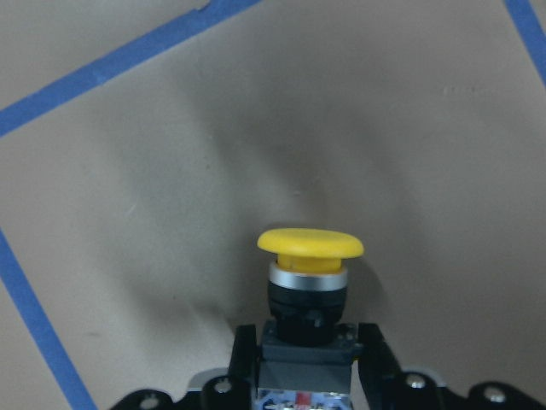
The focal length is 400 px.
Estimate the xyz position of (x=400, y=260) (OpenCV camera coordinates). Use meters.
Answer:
(0.053, 0.023, 0.168)

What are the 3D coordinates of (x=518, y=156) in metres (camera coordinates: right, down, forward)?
(0.103, -0.021, 0.168)

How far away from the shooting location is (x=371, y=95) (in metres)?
0.167

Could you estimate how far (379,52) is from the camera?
0.547 ft

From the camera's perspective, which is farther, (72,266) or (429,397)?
(72,266)

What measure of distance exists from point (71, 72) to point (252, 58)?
7.6 centimetres

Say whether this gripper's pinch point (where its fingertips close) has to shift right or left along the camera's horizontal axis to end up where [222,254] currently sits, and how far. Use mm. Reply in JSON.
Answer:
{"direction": "left", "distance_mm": 35}

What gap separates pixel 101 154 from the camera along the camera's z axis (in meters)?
0.166

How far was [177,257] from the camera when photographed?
16.7cm

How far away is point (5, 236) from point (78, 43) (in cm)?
8.6

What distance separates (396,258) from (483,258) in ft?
0.122

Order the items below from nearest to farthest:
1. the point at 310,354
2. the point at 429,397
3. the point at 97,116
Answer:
the point at 429,397
the point at 310,354
the point at 97,116

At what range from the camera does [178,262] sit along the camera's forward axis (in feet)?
0.547

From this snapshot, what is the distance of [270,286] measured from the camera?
14.0 cm

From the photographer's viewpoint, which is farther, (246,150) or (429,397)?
(246,150)

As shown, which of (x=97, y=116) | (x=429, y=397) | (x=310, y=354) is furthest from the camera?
(x=97, y=116)

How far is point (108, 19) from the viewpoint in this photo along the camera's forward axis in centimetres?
16.5

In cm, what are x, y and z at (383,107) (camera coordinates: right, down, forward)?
(4.6, -4.2, 16.7)

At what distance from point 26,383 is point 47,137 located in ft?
0.342

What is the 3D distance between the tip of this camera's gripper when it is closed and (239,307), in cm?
3.2

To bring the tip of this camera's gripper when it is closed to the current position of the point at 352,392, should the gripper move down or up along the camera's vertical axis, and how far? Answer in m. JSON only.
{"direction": "down", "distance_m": 0.022}

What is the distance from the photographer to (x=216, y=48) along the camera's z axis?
0.544 ft

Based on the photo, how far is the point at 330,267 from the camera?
0.135 m

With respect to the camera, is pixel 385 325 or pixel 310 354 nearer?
pixel 310 354

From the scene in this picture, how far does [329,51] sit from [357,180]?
0.182 ft

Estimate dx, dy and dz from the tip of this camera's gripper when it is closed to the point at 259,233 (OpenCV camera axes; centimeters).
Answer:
(-1.9, -4.6, 0.7)
